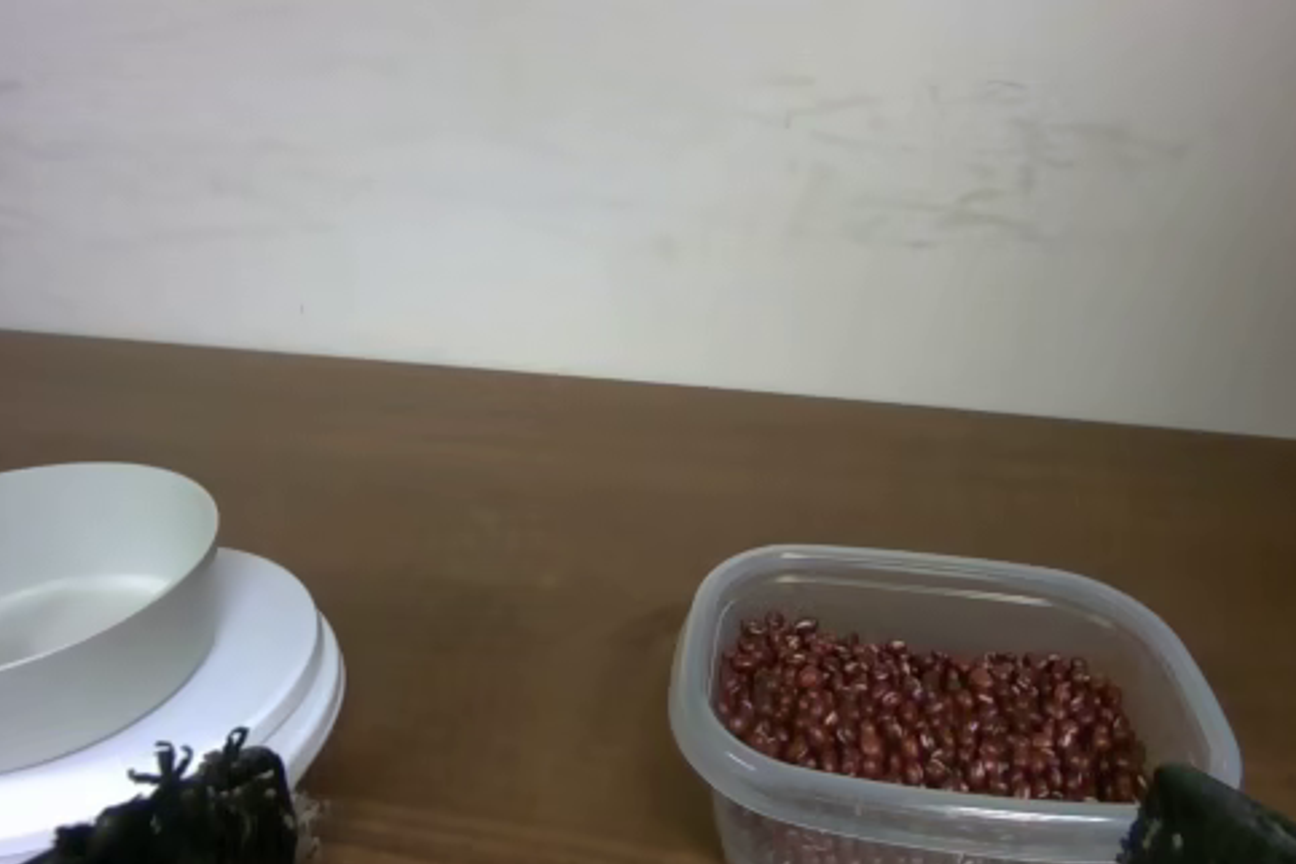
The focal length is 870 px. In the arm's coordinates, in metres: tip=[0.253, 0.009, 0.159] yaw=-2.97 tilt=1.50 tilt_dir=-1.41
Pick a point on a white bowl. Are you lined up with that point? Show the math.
White bowl: pixel (41, 621)
Spot straight below the gripper: below the picture
Gap right in the picture ≈ -0.236 m
Gap up in the picture ≈ 0.178 m
Picture right, in the arm's axes = (cos(yaw), sin(yaw)) = (cos(-2.97), sin(-2.97)) = (-0.985, -0.171)
Picture up, in the arm's axes = (-sin(yaw), cos(yaw)) = (0.171, -0.985)
Move = gap right × picture right + gap up × picture up = -0.236 × (-0.985, -0.171) + 0.178 × (0.171, -0.985) = (0.263, -0.135) m
New position = tip + move = (0.253, 0.009) + (0.263, -0.135) = (0.516, -0.126) m
Length of the move = √(0.263² + (-0.135)²) = 0.296 m
Lined up (within 0.02 m)? 0.296 ≥ 0.02, so no
